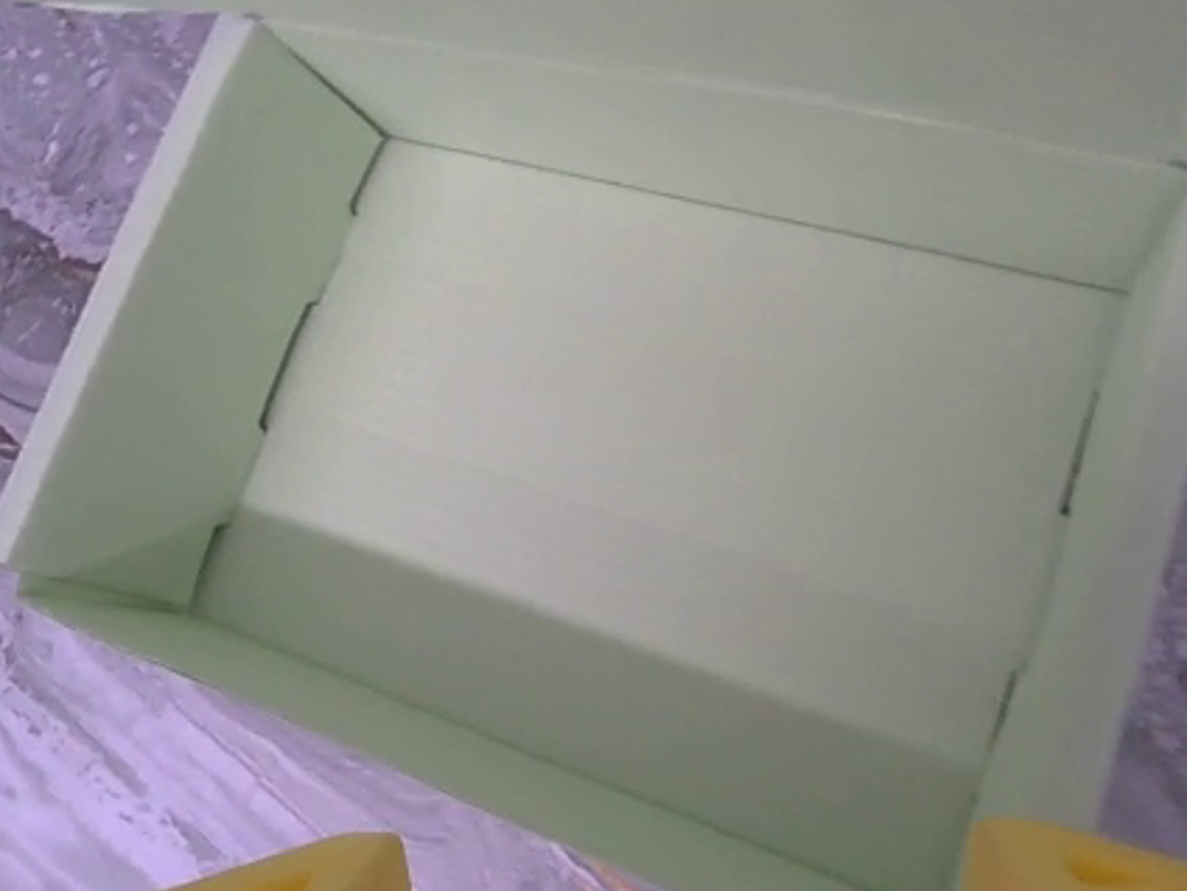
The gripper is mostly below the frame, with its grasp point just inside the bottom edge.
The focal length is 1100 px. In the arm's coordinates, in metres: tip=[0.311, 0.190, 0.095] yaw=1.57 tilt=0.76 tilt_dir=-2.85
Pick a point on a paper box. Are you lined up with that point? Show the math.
Paper box: at (642, 365)
Going straight down, the gripper lands at: (820, 830)
Gap right in the picture ~ -0.026 m
Gap up in the picture ~ 0.078 m
Picture right, in the arm's axes = (cos(yaw), sin(yaw)) = (cos(1.57), sin(1.57)) = (0.001, 1.000)
Picture up, in the arm's axes = (-sin(yaw), cos(yaw)) = (-1.000, 0.001)
Move = gap right * picture right + gap up * picture up = -0.026 * (0.001, 1.000) + 0.078 * (-1.000, 0.001) = (-0.078, -0.026) m
New position = tip + move = (0.311, 0.190) + (-0.078, -0.026) = (0.233, 0.164) m
Distance to move = sqrt((-0.078)**2 + (-0.026)**2) = 0.082 m
Lined up (within 0.02 m)? 0.082 >= 0.02, so no
